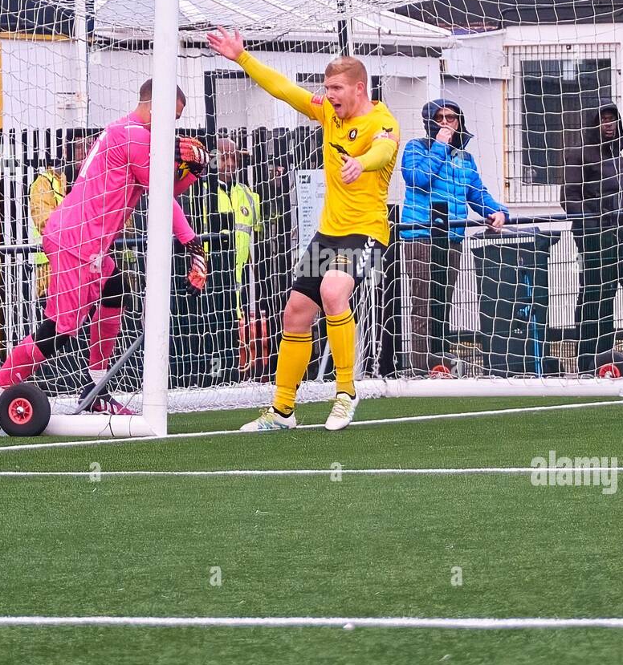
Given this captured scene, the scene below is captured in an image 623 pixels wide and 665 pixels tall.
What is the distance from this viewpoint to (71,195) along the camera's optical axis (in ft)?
37.8

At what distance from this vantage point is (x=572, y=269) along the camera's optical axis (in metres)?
14.8

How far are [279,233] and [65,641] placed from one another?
9.64 m

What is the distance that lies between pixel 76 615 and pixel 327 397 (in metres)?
8.07

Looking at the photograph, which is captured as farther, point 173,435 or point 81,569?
point 173,435

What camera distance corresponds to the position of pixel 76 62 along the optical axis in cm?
1372

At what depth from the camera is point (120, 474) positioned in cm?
853

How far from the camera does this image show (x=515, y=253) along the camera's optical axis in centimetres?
1491

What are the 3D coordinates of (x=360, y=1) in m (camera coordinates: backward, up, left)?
(-14.01, 2.36, -0.35)

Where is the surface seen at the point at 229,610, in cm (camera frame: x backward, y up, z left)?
(-508, -72, 21)

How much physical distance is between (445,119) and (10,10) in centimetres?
307

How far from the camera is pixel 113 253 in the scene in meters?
11.7

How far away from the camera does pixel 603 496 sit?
286 inches

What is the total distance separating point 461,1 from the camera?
18.2 metres

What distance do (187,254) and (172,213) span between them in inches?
113

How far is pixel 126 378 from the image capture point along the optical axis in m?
13.2

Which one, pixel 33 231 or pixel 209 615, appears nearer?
pixel 209 615

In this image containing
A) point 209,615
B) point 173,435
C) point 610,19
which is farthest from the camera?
point 610,19

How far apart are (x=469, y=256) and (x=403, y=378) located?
1646 millimetres

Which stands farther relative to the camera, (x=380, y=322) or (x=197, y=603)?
(x=380, y=322)

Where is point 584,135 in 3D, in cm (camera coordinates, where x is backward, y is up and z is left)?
(-1484, 148, -206)

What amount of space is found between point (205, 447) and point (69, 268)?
2166 millimetres

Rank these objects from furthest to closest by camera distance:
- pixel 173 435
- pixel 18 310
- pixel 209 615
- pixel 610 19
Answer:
pixel 610 19
pixel 18 310
pixel 173 435
pixel 209 615
